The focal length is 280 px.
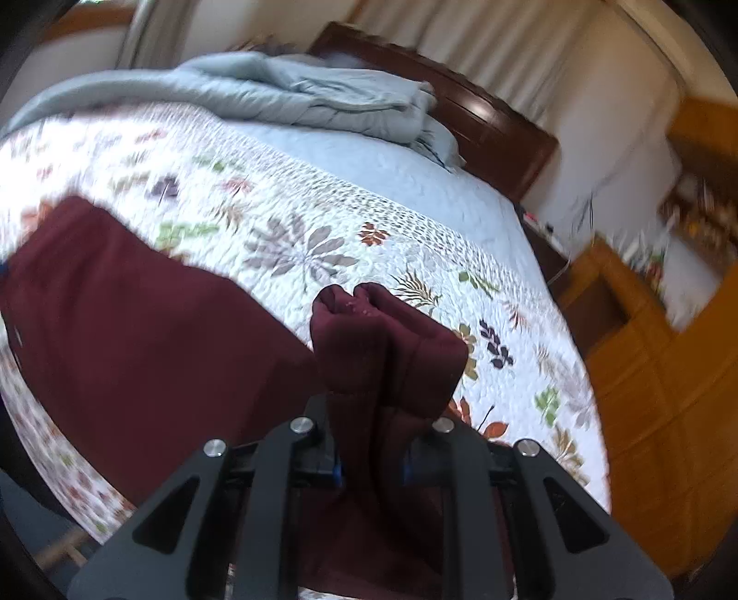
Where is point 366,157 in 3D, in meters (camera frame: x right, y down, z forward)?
(-0.016, -0.498, 0.881)

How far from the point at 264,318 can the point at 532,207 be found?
6.751ft

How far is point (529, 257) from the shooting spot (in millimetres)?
886

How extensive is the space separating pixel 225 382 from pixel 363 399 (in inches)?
6.04

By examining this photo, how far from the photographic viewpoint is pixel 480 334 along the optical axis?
0.401 metres

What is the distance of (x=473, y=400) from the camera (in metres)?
0.307

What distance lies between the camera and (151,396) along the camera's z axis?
0.477 feet

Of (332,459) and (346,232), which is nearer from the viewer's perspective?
(332,459)

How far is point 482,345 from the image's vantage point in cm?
38.4

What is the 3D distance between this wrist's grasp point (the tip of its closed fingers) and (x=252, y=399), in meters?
0.107

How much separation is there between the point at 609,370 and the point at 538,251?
0.874 metres

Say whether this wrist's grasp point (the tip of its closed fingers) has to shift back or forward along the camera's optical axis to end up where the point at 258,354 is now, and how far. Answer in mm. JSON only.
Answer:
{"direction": "forward", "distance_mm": 82}

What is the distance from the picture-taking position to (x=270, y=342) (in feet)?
0.737

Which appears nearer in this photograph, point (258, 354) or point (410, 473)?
point (410, 473)

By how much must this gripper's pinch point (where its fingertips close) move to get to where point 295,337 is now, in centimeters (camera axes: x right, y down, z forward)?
(-6.8, -0.6, 11.6)

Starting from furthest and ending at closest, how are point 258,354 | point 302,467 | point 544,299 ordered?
point 544,299 → point 258,354 → point 302,467

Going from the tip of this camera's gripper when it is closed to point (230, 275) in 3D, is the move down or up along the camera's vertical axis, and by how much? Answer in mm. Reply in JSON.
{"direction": "up", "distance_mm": 69}

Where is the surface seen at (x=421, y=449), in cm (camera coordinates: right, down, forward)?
(1.5, 4.4, 7.6)

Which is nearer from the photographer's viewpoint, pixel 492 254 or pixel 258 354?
pixel 258 354

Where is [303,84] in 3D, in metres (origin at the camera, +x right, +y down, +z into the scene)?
(-0.258, -0.842, 0.828)

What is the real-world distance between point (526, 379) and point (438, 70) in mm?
1844

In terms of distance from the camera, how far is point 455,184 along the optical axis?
113.2 cm

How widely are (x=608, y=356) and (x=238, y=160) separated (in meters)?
1.929

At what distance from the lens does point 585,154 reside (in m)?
1.362

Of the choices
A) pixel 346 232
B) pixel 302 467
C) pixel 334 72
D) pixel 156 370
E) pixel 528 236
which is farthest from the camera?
pixel 528 236

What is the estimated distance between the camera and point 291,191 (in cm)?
52.0

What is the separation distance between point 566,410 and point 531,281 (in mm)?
434
